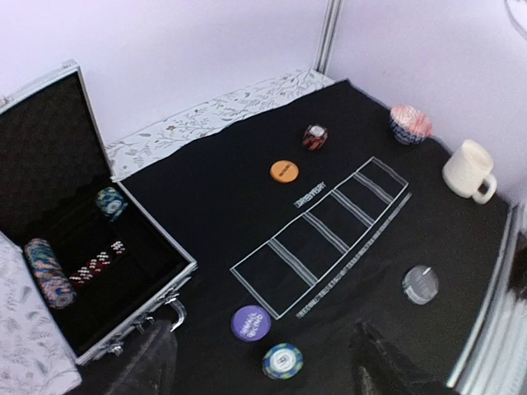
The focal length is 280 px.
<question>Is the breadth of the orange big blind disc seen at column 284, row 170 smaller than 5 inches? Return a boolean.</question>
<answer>true</answer>
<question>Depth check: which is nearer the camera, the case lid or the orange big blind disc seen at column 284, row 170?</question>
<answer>the case lid</answer>
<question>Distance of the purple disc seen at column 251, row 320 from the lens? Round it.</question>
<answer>~13 inches</answer>
